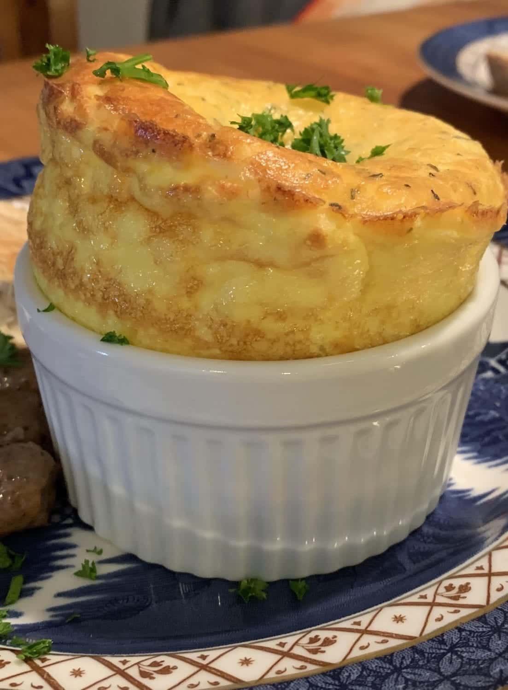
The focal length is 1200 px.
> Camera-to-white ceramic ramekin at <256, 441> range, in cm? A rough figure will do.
23cm
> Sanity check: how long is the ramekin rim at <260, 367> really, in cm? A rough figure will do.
9cm
